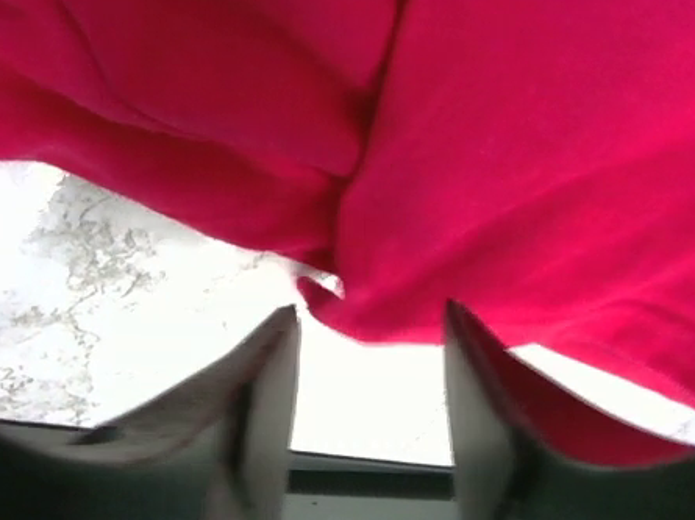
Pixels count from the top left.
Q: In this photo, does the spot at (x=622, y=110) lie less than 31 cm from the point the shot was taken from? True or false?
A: True.
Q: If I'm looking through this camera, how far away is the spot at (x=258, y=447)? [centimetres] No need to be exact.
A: The camera is 9 cm from the spot at (x=258, y=447).
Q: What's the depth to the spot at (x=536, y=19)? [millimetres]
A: About 116 mm.
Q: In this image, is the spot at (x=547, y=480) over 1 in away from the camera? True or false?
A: True.
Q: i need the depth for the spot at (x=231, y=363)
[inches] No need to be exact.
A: It's 4 in away.
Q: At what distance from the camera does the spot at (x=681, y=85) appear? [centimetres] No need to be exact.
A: Looks like 14 cm.
